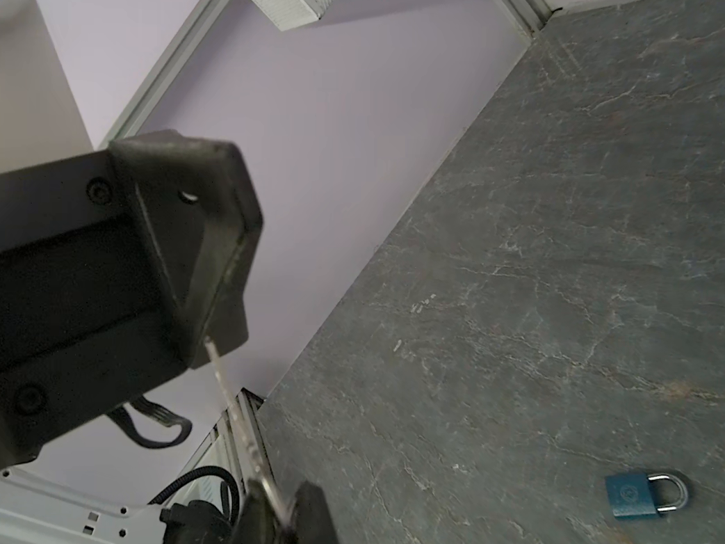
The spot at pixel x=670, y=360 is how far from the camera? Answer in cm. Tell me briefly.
The spot at pixel x=670, y=360 sits about 37.8 centimeters away.
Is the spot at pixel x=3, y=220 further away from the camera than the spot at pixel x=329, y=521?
Yep
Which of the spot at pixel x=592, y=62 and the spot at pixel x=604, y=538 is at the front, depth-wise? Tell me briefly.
Closer: the spot at pixel x=604, y=538
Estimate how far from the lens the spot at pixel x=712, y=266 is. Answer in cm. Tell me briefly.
It's about 39.2 centimeters away.
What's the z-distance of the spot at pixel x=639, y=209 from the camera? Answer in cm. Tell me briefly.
Maybe 45.6 centimeters.
